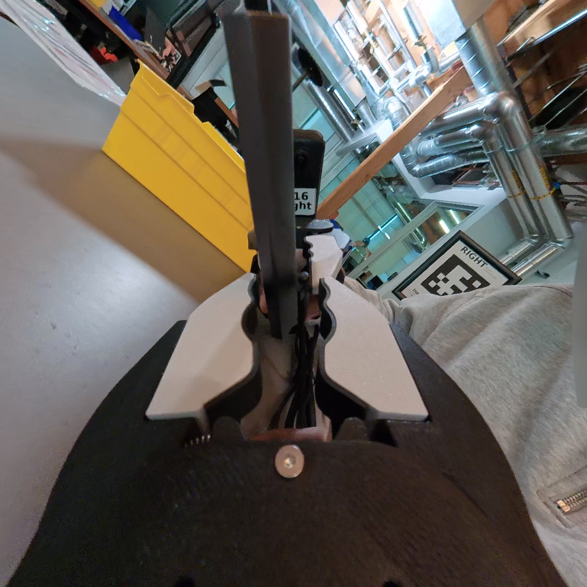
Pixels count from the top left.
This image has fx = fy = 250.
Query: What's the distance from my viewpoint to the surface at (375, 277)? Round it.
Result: 451 cm from the camera.
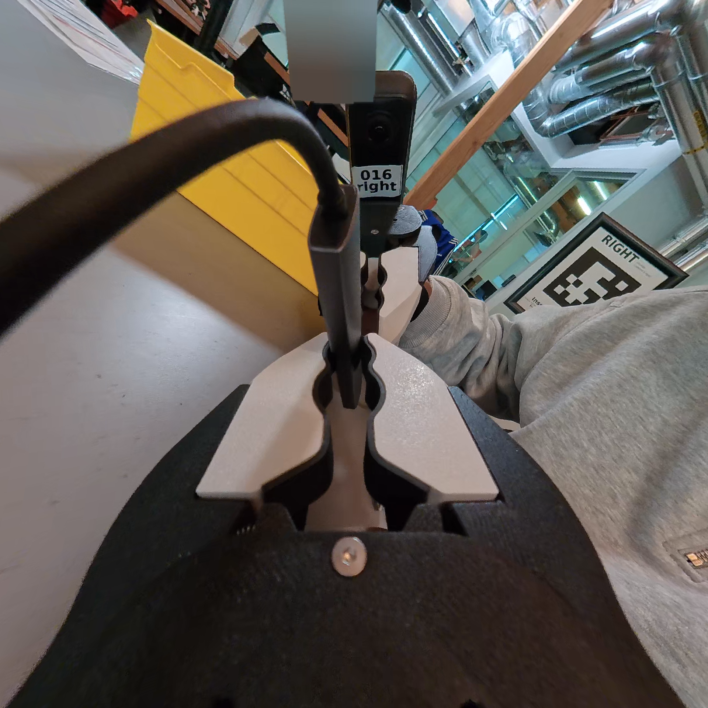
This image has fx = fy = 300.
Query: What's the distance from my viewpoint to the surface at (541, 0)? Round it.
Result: 276 cm from the camera.
